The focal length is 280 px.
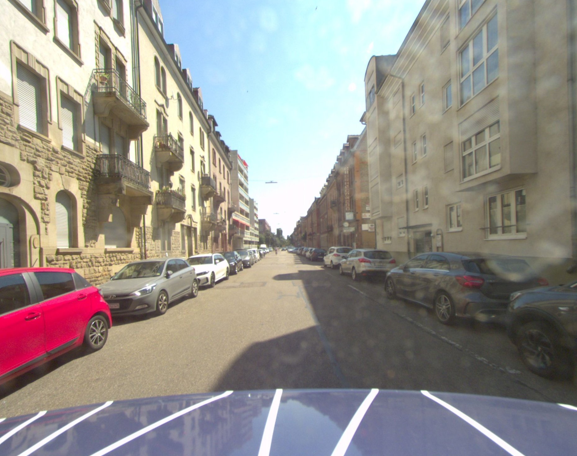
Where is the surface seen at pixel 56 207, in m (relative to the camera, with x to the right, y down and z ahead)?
(-7.97, -0.68, 9.51)

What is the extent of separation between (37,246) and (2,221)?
3.56 ft

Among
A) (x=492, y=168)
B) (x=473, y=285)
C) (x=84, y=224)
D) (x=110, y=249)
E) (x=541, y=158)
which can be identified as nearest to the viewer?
(x=473, y=285)

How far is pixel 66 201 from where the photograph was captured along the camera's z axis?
391 inches

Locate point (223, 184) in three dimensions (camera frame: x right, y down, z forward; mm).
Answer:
(-9336, -6111, 40579)

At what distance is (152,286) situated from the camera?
7.03m

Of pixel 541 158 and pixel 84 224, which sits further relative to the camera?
pixel 84 224

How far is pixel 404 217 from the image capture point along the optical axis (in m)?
18.4

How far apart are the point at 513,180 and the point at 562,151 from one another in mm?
1194

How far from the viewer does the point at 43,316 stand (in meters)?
3.59

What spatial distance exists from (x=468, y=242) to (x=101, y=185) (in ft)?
49.4

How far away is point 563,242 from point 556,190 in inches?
55.1

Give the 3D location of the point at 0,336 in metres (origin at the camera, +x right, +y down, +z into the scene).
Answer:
(-3.23, 1.22, 2.98)

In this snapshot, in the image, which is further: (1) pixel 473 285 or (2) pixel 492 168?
(2) pixel 492 168

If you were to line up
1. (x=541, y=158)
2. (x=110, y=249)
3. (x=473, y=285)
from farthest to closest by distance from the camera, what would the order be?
1. (x=110, y=249)
2. (x=541, y=158)
3. (x=473, y=285)

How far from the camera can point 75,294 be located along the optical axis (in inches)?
170

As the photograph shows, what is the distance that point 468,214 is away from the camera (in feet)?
38.9

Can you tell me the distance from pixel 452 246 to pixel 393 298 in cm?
685

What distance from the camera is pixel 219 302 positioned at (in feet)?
29.2

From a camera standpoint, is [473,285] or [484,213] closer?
[473,285]

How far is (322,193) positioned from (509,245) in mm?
54917

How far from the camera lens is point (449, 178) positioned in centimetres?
1327

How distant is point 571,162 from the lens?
755 cm
